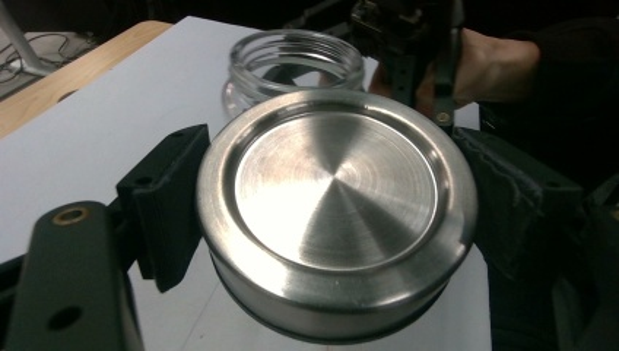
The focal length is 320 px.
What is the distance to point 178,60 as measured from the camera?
468 mm

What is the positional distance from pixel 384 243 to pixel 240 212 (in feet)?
0.117

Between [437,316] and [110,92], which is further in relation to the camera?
[110,92]

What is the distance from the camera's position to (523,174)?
0.246 feet

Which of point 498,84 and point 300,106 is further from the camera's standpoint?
point 498,84

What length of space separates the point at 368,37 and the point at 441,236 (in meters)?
0.141

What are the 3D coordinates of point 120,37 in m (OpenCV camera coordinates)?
(-0.347, -0.253, 0.575)

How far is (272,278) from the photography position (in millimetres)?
67

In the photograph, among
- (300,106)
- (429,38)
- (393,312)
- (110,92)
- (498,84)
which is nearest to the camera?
(393,312)

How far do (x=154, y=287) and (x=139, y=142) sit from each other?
0.174 m

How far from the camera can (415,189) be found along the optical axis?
0.082m

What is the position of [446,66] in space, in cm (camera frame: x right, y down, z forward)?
(6.6, -5.3, 15.2)

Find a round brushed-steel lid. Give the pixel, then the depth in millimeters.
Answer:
(336, 212), 78 millimeters

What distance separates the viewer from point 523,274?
75mm

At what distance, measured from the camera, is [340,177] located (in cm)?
8.4

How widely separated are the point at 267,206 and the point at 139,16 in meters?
2.336

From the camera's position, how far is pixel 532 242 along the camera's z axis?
73 mm

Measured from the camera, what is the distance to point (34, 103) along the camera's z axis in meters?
0.423
